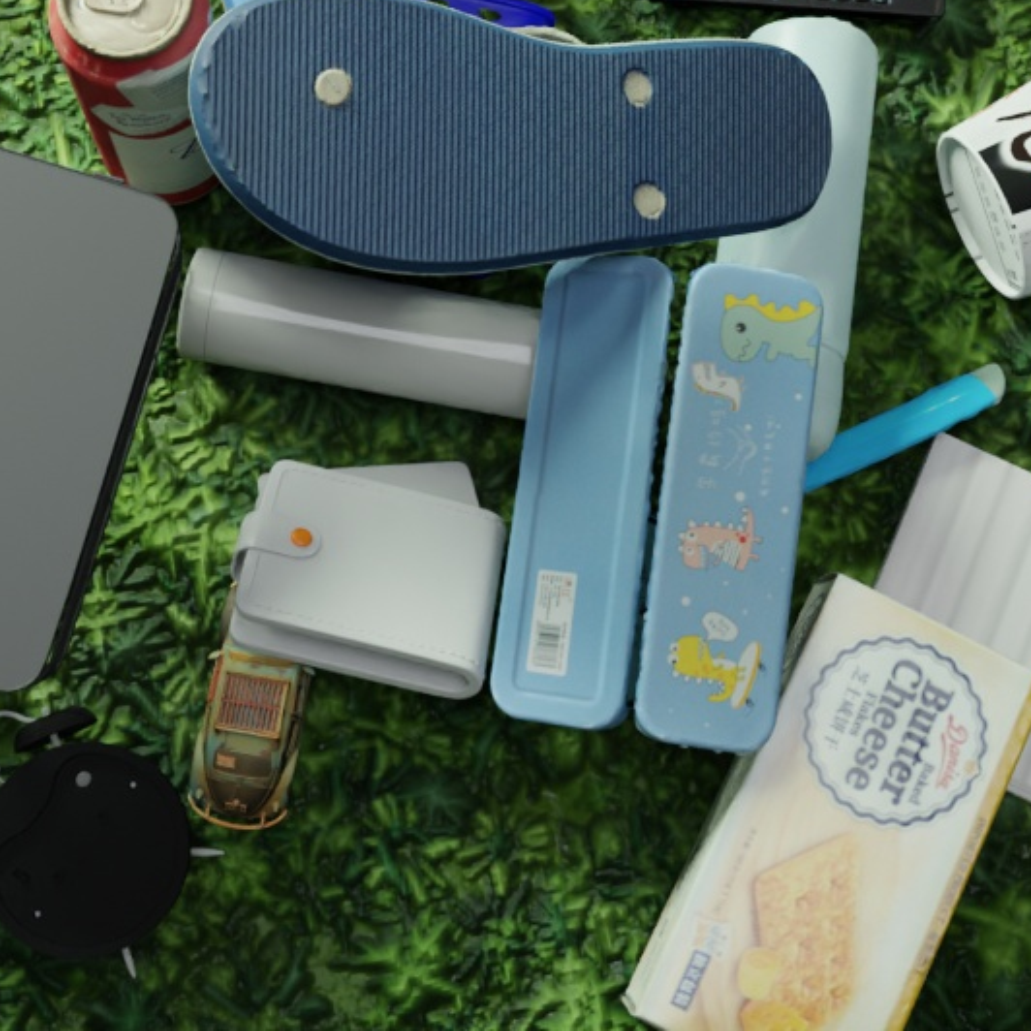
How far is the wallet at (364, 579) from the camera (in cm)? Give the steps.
Edges: (231, 572), (500, 572)
Real size parallel to the image plane ≈ 12.1 cm
Size in the image = 500 - 231 = 269 px
Focal length ≈ 1780 px
Distance = focal length × real size / size in the image = 1780 × 12.1 / 269 = 80.1 cm
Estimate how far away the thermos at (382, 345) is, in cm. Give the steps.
Edges: (178, 305), (534, 369)
Real size parallel to the image plane ≈ 16.8 cm
Size in the image = √((534 - 178)² + (369 - 305)²) = 362 px
Distance = focal length × real size / size in the image = 1780 × 16.8 / 362 = 82.6 cm
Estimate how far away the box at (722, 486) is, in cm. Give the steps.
Edges: (725, 265), (656, 740)
Real size parallel to the image plane ≈ 20.6 cm
Size in the image = √((725 - 656)² + (740 - 265)²) = 480 px
Distance = focal length × real size / size in the image = 1780 × 20.6 / 480 = 76.4 cm
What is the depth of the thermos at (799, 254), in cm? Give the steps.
Edges: (854, 25), (807, 460)
Real size parallel to the image plane ≈ 20.7 cm
Size in the image = √((854 - 807)² + (460 - 25)²) = 438 px
Distance = focal length × real size / size in the image = 1780 × 20.7 / 438 = 84.1 cm
